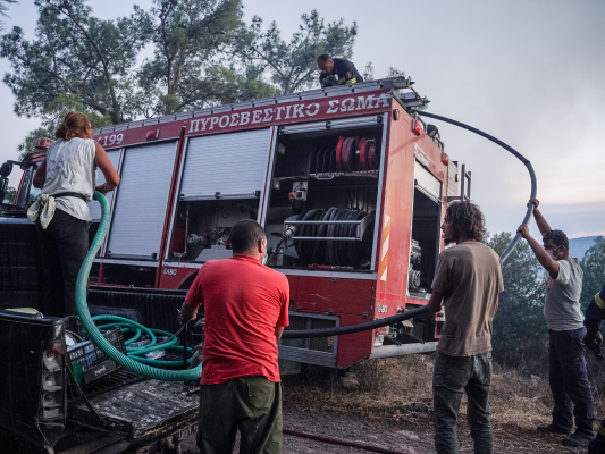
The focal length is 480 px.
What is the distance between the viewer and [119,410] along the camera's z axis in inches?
90.6

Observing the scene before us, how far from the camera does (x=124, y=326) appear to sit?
347cm

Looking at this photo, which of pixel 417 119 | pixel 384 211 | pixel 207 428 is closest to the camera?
pixel 207 428

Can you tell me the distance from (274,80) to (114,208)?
1508cm

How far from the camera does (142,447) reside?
2.46 metres

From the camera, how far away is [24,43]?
16.9 m

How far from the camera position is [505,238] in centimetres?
3052

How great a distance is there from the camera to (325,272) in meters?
4.65

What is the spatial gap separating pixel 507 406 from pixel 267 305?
14.3 ft

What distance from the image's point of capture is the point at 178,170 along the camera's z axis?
6204 millimetres

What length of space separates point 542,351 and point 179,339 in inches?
1124

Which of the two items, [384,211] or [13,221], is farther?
[384,211]

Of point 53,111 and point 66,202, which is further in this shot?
point 53,111

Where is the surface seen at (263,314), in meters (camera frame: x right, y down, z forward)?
(-0.18, 0.41, 2.21)

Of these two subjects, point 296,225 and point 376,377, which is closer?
point 296,225

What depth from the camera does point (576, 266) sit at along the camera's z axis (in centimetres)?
482

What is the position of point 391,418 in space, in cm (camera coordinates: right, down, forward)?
(87, 188, 470)

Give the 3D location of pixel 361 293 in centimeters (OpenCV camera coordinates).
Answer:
(55, 62, 447)

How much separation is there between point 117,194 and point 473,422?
5.60 metres

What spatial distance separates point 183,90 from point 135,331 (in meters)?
16.8

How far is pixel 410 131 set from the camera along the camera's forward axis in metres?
5.27

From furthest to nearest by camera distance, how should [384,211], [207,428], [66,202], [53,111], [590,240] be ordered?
[590,240] > [53,111] > [384,211] > [66,202] > [207,428]

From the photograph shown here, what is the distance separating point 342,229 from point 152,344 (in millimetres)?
2383
